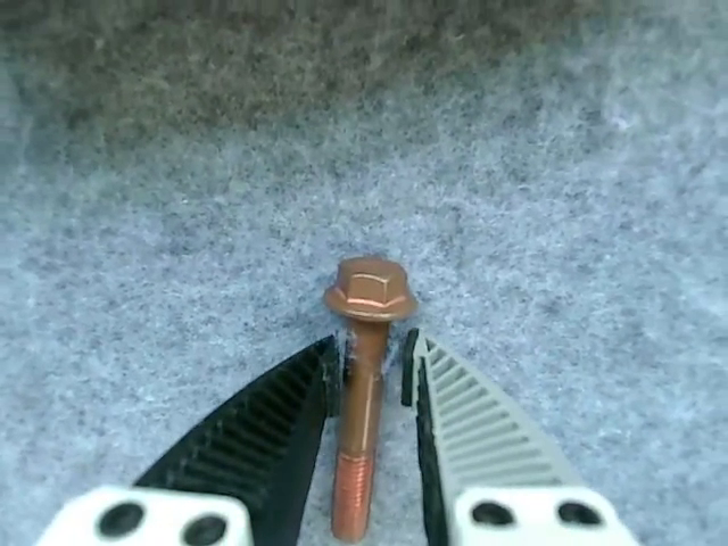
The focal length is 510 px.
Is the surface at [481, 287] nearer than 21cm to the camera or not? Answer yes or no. yes
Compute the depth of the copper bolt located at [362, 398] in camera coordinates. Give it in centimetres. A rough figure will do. 12cm
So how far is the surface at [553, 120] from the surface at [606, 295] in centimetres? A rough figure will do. 4cm
